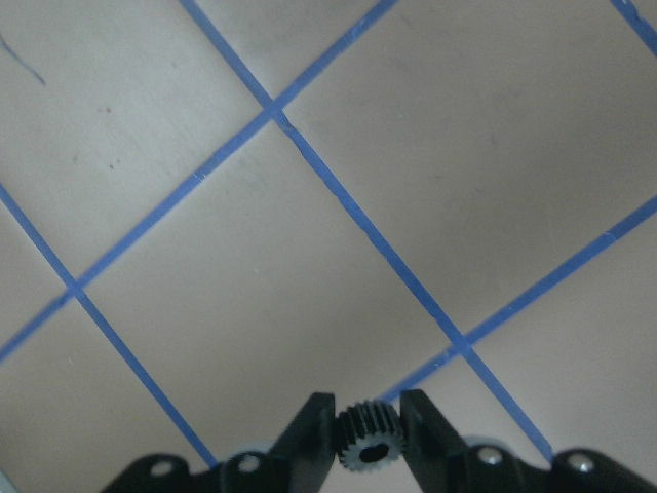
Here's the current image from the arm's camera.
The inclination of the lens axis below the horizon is 78°.
